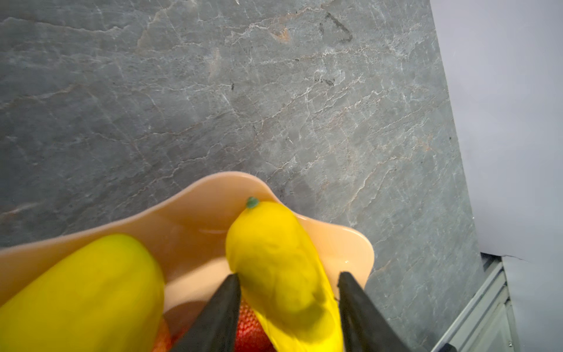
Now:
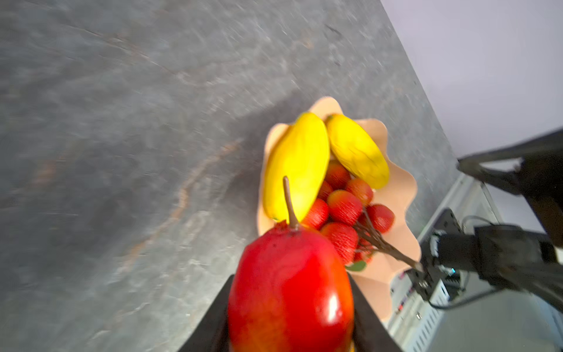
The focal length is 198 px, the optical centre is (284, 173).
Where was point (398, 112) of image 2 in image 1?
[413, 181]
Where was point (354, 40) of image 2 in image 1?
[371, 52]
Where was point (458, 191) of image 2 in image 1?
[471, 313]
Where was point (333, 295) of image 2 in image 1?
moved
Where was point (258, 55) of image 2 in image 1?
[154, 29]
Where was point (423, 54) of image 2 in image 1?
[473, 99]
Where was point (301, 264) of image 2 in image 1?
moved
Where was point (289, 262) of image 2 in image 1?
moved
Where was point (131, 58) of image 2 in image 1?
out of view
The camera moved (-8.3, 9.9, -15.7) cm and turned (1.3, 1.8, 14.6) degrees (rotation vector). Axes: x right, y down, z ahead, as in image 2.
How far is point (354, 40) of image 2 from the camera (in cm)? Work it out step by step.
Same point in image 1: (371, 52)
Lens distortion: small, but non-square pixels can throw off triangulation
Depth by eye ≈ 41.9 cm
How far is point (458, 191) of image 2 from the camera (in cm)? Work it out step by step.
Same point in image 1: (471, 313)
Lens distortion: small, but non-square pixels can throw off triangulation
Depth by eye ≈ 48.9 cm
